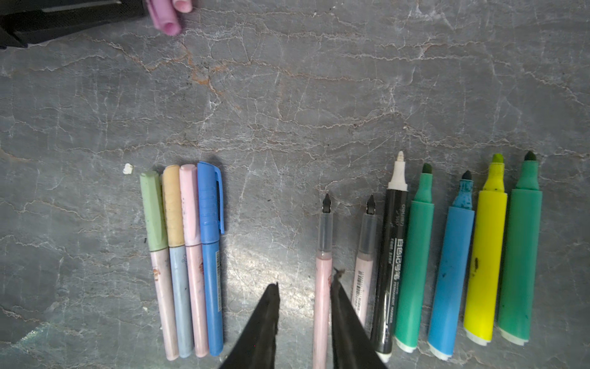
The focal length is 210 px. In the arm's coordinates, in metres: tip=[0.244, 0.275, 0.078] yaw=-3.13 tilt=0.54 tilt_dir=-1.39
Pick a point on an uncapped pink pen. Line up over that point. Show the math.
Uncapped pink pen: pixel (322, 287)
Where the gripper would land: (309, 252)
Offset right in the picture ≈ 0.010 m
Offset up in the picture ≈ -0.021 m
Picture right, in the arm's axes = (cos(yaw), sin(yaw)) = (cos(-3.13), sin(-3.13)) = (-1.000, -0.012)
Picture up, in the arm's axes = (-sin(yaw), cos(yaw)) = (0.012, -1.000)
Move = offset right × picture right + offset up × picture up = 0.010 × (-1.000, -0.012) + (-0.021) × (0.012, -1.000) = (-0.010, 0.021) m
Target = tip + move = (0.244, 0.275) + (-0.010, 0.021) = (0.234, 0.296) m
Distance to move = √((-0.010)² + 0.021²) = 0.023 m
Lined up before moving (within 0.02 m)? 0.023 ≥ 0.02, so no
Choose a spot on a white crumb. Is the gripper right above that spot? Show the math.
White crumb: pixel (127, 168)
Where the gripper would land: (309, 252)
Offset right in the picture ≈ -0.151 m
Offset up in the picture ≈ 0.063 m
Picture right, in the arm's axes = (cos(yaw), sin(yaw)) = (cos(-3.13), sin(-3.13)) = (-1.000, -0.012)
Picture up, in the arm's axes = (-sin(yaw), cos(yaw)) = (0.012, -1.000)
Move = offset right × picture right + offset up × picture up = -0.151 × (-1.000, -0.012) + 0.063 × (0.012, -1.000) = (0.152, -0.061) m
Target = tip + move = (0.244, 0.275) + (0.152, -0.061) = (0.396, 0.214) m
Distance to move = √(0.152² + (-0.061)²) = 0.164 m
Lined up (within 0.02 m)? 0.164 ≥ 0.02, so no
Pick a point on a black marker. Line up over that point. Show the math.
Black marker: pixel (391, 255)
Where the gripper would land: (309, 252)
Offset right in the picture ≈ 0.057 m
Offset up in the picture ≈ 0.002 m
Picture right, in the arm's axes = (cos(yaw), sin(yaw)) = (cos(-3.13), sin(-3.13)) = (-1.000, -0.012)
Picture up, in the arm's axes = (-sin(yaw), cos(yaw)) = (0.012, -1.000)
Move = offset right × picture right + offset up × picture up = 0.057 × (-1.000, -0.012) + 0.002 × (0.012, -1.000) = (-0.057, -0.003) m
Target = tip + move = (0.244, 0.275) + (-0.057, -0.003) = (0.187, 0.272) m
Distance to move = √((-0.057)² + (-0.003)²) = 0.057 m
Lined up before moving (within 0.02 m)? 0.057 ≥ 0.02, so no
